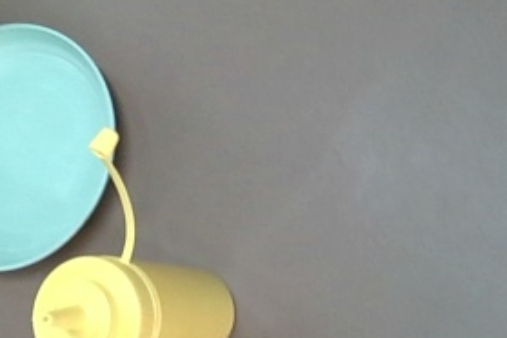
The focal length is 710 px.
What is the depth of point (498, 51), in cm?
45.4
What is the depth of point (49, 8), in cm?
58.8
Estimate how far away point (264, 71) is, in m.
0.510
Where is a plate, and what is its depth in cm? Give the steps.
Pixel: (2, 177)
Opposite edges: (8, 26), (8, 269)
Size in pixels = 269 - 26 = 243 px
Physical size ≈ 19.7 cm
Depth = focal length × physical size / size in pixels = 710 × 19.7 / 243 = 57.6 cm
